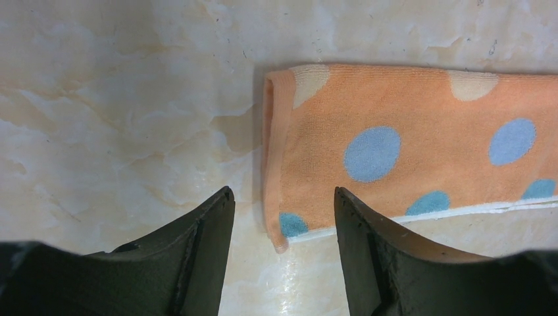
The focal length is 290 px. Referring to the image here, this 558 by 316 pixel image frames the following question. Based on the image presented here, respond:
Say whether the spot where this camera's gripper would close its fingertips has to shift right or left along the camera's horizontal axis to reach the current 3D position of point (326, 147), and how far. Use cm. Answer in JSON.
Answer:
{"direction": "right", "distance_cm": 2.9}

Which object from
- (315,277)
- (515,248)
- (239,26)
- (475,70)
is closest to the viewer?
(239,26)

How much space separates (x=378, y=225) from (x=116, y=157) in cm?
14.4

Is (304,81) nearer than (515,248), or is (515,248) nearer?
(304,81)

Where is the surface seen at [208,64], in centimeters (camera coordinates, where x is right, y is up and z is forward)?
(-4.1, 5.1, 15.4)

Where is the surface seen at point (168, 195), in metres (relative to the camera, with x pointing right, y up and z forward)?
(-0.072, -0.023, 0.177)

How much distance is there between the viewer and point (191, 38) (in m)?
0.15

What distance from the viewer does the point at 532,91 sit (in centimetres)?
22.0

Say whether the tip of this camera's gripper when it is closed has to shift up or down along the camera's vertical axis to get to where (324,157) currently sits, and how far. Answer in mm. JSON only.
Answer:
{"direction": "up", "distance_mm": 20}

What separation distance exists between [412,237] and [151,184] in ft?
0.48

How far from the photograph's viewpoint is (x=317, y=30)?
0.538ft

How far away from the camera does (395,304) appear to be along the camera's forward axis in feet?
0.23

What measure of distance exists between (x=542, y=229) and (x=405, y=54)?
0.972 ft

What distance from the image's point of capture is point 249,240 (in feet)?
0.69

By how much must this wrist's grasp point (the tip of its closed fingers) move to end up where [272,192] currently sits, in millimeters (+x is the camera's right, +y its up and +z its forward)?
(-8, -4, 39)

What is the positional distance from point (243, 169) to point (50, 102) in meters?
0.11

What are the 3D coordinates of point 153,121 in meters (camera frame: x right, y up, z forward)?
(-0.073, 0.020, 0.158)

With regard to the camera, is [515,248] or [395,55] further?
[515,248]

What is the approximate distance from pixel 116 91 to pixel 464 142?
244 millimetres

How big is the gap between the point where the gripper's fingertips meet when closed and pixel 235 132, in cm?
5.2

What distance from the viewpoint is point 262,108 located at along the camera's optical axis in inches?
6.78

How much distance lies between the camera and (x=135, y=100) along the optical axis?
0.495ft

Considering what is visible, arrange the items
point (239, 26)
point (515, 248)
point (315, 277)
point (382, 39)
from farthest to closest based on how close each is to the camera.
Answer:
point (515, 248), point (315, 277), point (382, 39), point (239, 26)

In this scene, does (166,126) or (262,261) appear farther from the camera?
(262,261)

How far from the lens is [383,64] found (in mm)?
184

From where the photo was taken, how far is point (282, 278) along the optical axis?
0.769ft

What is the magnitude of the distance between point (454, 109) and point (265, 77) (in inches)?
5.62
